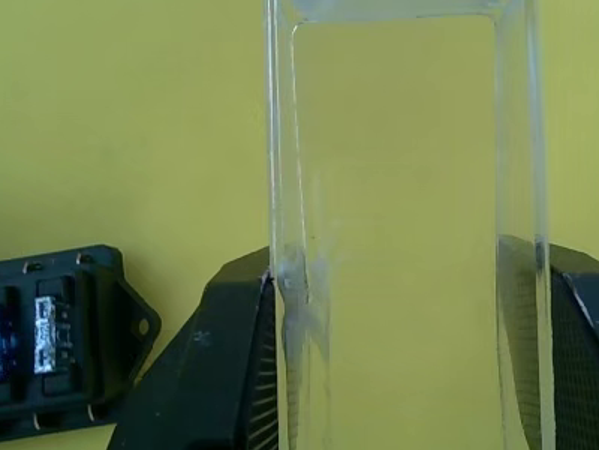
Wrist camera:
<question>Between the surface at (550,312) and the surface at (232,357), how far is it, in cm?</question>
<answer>4.1 cm</answer>
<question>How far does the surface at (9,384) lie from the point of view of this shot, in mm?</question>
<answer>159 mm</answer>
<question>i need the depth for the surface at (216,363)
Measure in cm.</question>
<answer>6.7 cm</answer>
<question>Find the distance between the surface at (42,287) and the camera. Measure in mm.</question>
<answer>161 mm</answer>
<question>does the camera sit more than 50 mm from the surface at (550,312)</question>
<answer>Yes</answer>
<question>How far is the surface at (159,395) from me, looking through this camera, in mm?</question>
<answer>65 mm</answer>
